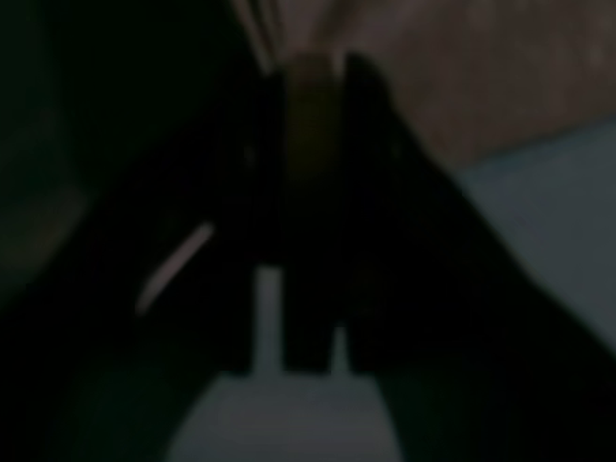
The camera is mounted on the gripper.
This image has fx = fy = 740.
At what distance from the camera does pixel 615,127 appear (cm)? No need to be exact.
15 cm
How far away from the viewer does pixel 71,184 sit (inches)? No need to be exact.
5 in
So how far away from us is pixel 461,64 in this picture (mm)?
134 mm
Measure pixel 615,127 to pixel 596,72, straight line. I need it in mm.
15 mm
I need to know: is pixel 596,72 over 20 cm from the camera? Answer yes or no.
no
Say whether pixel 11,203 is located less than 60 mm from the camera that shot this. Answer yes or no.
no
